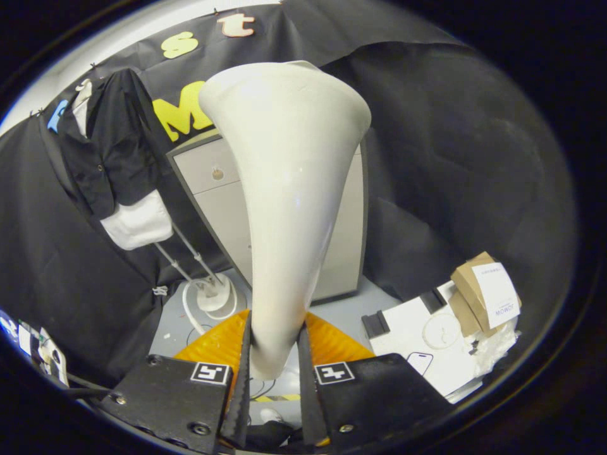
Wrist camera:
Query: The white box at x=423, y=341 is how far from the camera? Answer in inches.
Result: 17.5 inches
Query: What depth would a depth sensor at the camera report for the spot at pixel x=446, y=183? Answer in inches.
Result: 19.2 inches
Query: How far from the spot at pixel x=145, y=309 is the white box at x=423, y=341? Answer in inches.
Result: 70.0 inches
Query: Is the gap between the camera and the grey cabinet at x=212, y=183 smaller than 11 inches? (yes/no)
Result: no
Query: Please report the distance between the lens and the spot at pixel x=143, y=130. Answer in inches.
Result: 16.3 inches
Query: Tell me if the spot at pixel x=386, y=139 is beyond 32 inches from the camera. (yes/no)
Result: no
Query: What's the distance from my viewpoint to the spot at pixel x=392, y=153? Answer in inches.
Result: 25.5 inches
Query: Tell me: the spot at pixel x=324, y=367 or the spot at pixel x=184, y=117, which is nearer the camera?
Result: the spot at pixel x=324, y=367
